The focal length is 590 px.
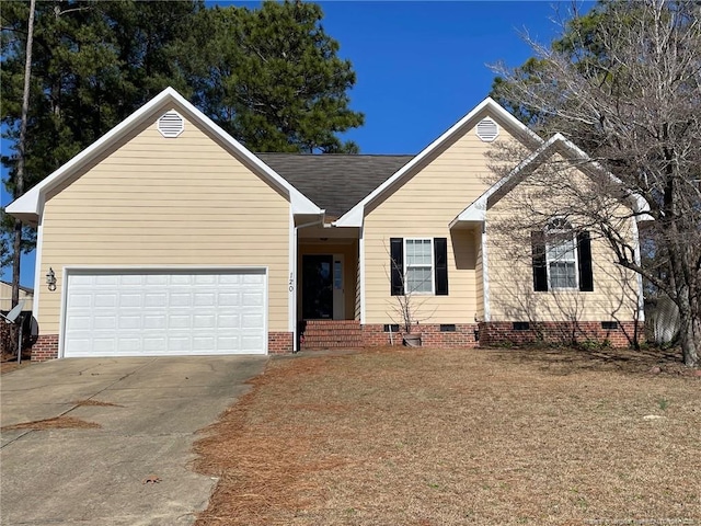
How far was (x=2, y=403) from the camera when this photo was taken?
28.5 ft

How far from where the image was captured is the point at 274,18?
2847 cm

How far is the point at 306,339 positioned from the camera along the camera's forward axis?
47.5 feet

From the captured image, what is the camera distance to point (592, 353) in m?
12.9

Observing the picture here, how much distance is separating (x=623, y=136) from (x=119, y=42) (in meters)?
21.6

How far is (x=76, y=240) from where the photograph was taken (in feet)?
44.5

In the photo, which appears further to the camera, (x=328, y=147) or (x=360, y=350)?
(x=328, y=147)

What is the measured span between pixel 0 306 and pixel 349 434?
27.4 m

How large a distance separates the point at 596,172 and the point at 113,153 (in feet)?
34.9

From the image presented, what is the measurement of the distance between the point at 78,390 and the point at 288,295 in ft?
17.5

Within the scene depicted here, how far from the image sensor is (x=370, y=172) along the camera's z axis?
17641mm

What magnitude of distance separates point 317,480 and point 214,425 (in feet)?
8.30

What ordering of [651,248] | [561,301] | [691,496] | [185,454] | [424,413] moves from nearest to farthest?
1. [691,496]
2. [185,454]
3. [424,413]
4. [651,248]
5. [561,301]

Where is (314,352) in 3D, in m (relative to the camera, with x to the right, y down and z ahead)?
(-0.84, 2.10, 13.80)

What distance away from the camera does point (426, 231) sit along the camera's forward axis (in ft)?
49.5

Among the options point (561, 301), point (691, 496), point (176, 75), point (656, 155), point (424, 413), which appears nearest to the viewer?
point (691, 496)

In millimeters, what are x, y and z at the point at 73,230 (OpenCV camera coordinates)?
(-6415, -749, 13609)

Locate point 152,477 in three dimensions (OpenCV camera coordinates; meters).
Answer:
(-1.72, 1.86, 5.09)

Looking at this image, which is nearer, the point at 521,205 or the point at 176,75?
the point at 521,205

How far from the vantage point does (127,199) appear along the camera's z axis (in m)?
13.8

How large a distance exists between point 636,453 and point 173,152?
11906 mm

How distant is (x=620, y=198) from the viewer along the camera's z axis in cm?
1030
